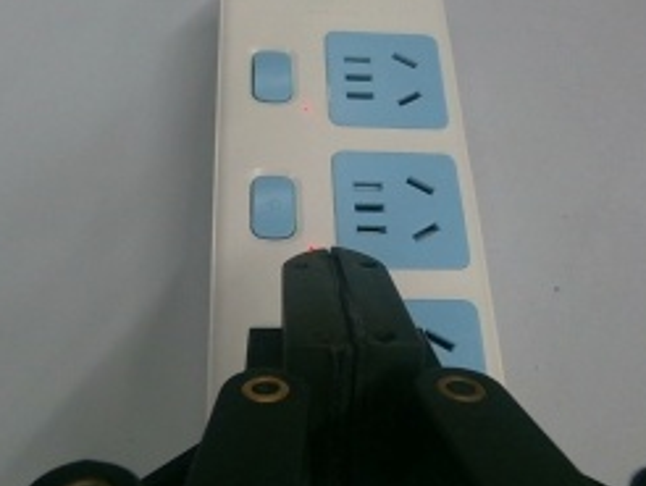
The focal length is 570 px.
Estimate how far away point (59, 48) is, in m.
0.196
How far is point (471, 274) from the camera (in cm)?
14.5
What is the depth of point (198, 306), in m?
0.167
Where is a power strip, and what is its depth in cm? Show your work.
Location: (342, 169)
Opposite edges: (217, 179), (468, 159)
Size in pixels = √((468 − 217)² + (179 − 159)²) = 252 px
Real size ≈ 6.9 cm
Depth = focal length × real size / size in pixels = 570 × 6.9 / 252 = 15.6 cm
